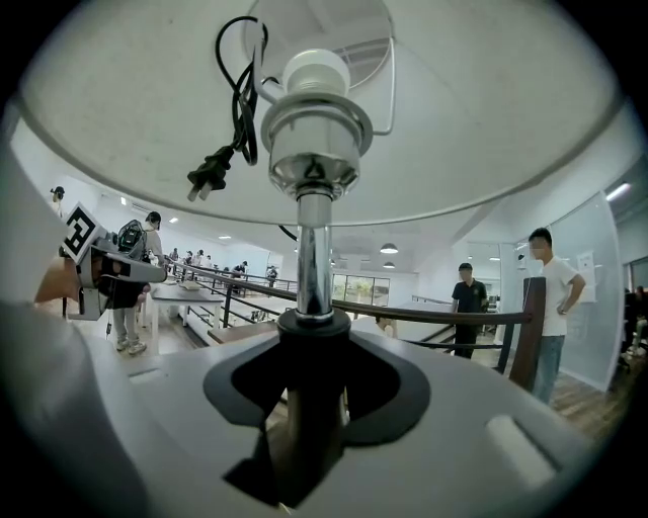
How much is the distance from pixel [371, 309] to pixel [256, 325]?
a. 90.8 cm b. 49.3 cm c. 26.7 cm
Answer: a. 90.8 cm
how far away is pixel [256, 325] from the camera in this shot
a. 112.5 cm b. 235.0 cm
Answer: a. 112.5 cm
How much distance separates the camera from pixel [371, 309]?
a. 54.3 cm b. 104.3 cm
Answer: b. 104.3 cm
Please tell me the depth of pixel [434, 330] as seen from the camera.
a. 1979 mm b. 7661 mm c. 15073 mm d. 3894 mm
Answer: a. 1979 mm
